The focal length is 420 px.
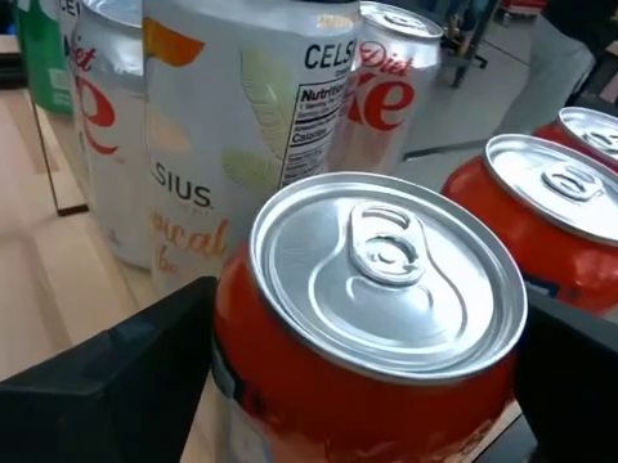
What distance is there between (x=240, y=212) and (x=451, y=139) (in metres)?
2.660

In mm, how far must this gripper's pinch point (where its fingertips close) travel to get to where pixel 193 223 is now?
55

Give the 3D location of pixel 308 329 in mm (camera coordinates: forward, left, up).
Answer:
(69, 0, -16)

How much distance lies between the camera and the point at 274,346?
72 mm

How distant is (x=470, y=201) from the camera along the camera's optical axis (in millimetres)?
123

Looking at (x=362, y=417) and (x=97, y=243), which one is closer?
(x=362, y=417)

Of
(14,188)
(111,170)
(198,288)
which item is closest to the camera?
(198,288)

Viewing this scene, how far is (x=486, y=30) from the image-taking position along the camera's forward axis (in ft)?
10.342

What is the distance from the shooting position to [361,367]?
65mm

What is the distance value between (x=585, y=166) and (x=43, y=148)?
554 millimetres

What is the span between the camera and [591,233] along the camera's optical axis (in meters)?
0.105

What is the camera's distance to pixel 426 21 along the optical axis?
0.245 meters

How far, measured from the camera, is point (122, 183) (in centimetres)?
17.8

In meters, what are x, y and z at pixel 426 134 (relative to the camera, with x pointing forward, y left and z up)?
(2.544, -0.725, 0.597)

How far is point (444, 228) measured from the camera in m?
0.094

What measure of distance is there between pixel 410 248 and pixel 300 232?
2.3cm

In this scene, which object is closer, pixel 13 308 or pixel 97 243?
pixel 13 308

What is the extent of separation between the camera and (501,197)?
116mm

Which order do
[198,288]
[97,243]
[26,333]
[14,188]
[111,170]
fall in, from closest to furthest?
1. [198,288]
2. [111,170]
3. [26,333]
4. [97,243]
5. [14,188]

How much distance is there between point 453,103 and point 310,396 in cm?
329.2

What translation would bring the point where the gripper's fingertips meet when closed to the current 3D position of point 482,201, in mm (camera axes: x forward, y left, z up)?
(11, -37, 26)

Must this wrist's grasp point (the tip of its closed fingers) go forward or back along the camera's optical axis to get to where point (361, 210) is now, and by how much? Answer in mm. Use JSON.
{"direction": "back", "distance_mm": 17}

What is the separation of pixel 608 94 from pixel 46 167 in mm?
2826

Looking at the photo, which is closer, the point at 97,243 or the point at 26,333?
the point at 26,333

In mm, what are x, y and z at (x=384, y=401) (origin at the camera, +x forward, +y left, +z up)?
(68, -12, -28)

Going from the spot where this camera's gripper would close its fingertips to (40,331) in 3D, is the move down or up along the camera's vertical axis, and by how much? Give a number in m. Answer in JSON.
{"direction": "down", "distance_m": 0.062}

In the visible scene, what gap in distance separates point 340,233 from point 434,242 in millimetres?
21
